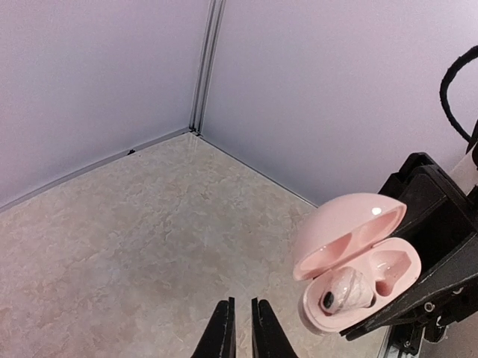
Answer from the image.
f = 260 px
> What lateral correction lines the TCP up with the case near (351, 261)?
It comes to 0.036 metres right.
